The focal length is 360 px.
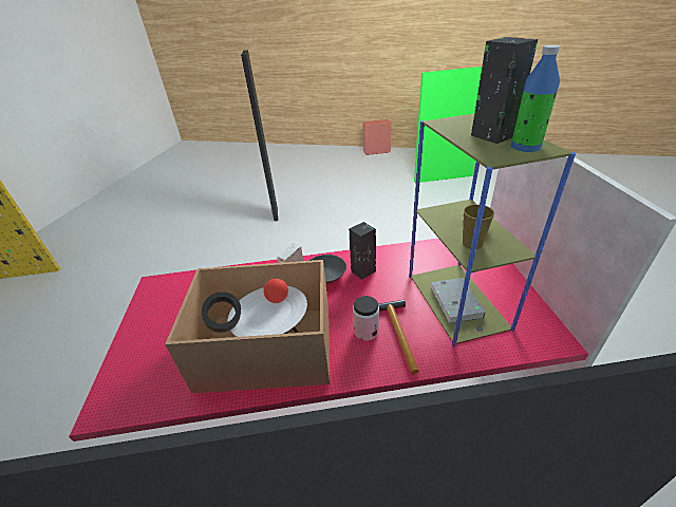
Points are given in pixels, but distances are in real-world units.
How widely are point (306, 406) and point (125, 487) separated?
1.288 m

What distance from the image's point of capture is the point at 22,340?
221.3cm

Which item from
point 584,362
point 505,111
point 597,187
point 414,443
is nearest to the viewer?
point 414,443

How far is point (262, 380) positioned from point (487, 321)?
73.0cm

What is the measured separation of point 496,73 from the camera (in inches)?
31.74

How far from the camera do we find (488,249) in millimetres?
1018

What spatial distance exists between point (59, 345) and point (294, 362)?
6.402ft

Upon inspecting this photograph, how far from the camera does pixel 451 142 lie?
2.972 ft

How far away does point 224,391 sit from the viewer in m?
1.049

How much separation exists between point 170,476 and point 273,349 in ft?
1.372

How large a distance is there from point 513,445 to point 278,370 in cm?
59.3

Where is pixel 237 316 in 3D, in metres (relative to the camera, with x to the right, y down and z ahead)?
(-0.278, 0.173, 1.005)

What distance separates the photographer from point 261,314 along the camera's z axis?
42.70 inches

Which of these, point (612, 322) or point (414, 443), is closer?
point (414, 443)

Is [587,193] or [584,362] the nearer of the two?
[587,193]

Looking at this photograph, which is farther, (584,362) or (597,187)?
(584,362)

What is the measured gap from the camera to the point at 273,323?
41.04 inches

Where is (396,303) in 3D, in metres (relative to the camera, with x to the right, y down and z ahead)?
(0.201, 0.172, 1.250)

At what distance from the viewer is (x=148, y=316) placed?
1.311 m

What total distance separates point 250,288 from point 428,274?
2.164 ft

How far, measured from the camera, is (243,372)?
0.998 metres

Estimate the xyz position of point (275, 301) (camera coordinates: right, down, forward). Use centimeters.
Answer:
(-18.8, 14.3, 108.8)

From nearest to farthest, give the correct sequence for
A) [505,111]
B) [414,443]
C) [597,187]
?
1. [414,443]
2. [505,111]
3. [597,187]
